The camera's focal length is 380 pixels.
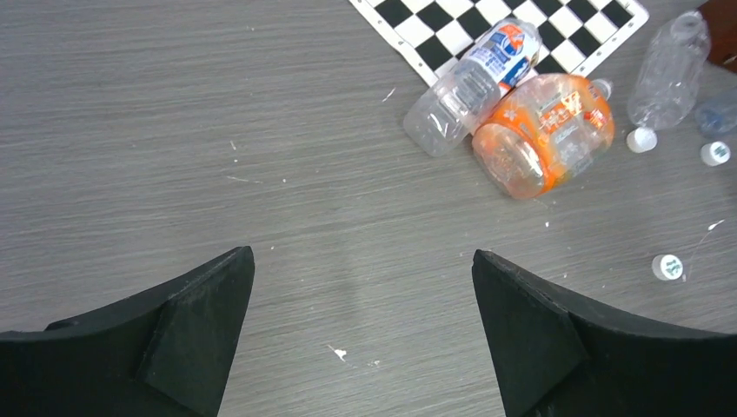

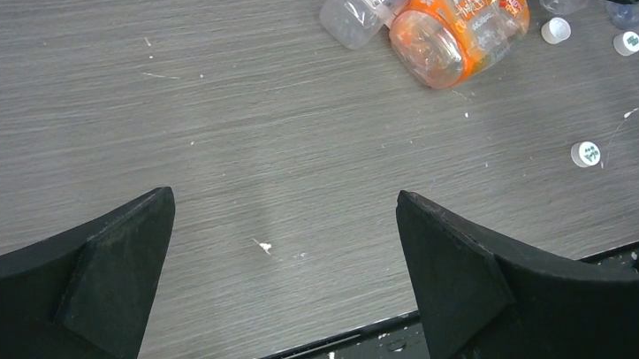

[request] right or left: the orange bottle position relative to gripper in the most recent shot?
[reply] Right.
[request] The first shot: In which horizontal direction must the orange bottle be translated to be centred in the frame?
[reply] Left.
